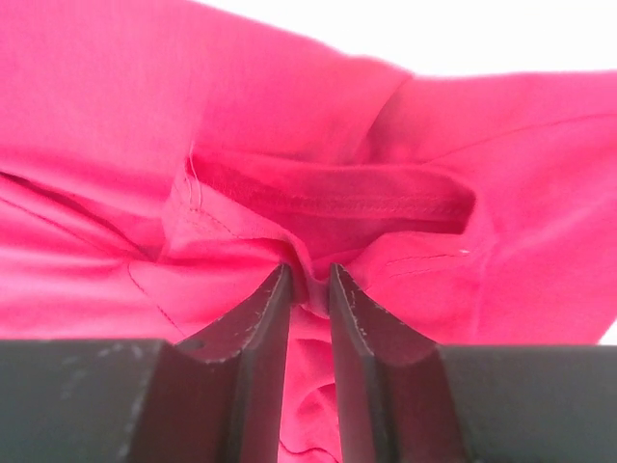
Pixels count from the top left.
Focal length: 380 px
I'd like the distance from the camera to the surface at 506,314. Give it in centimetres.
16.0 cm, roughly.
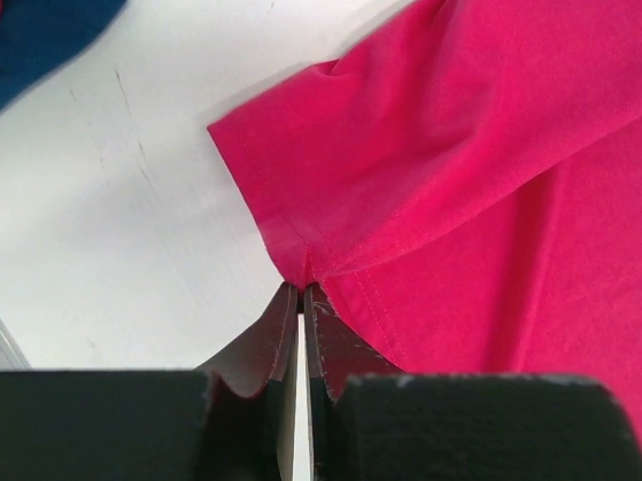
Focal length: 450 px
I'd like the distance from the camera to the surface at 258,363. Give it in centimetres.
8.0 cm, roughly.
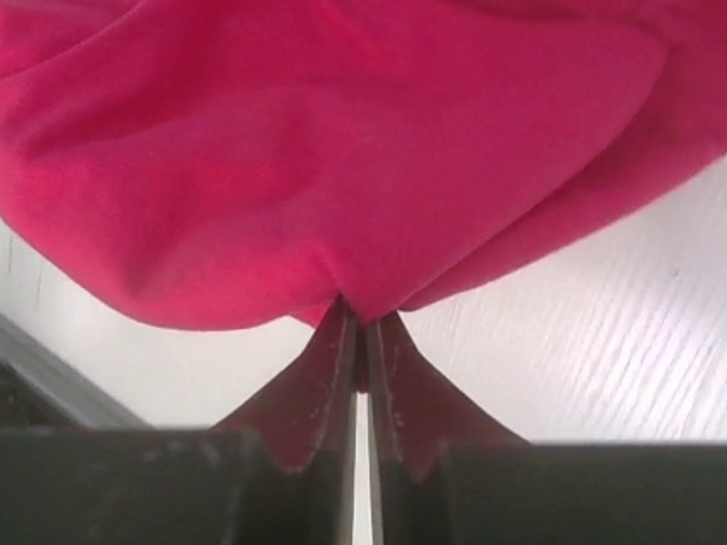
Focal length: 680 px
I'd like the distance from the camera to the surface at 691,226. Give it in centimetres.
29.0 cm, roughly.
